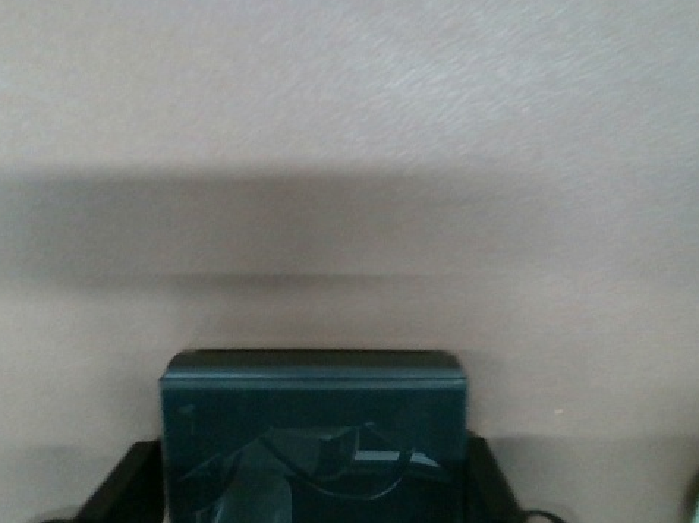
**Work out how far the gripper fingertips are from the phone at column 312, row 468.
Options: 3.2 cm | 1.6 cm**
3.2 cm

